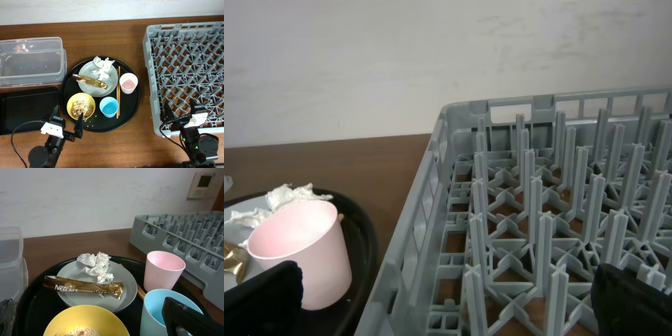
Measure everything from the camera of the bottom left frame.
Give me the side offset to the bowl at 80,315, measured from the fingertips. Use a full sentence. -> With respect to the gripper tips, the lateral displacement of the bowl at 80,315 is 1.6 cm left.
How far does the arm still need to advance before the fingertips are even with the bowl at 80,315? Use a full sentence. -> Ignoring sideways offset, the bowl at 80,315 is ahead of the fingertips along the tool axis by 11.3 cm.
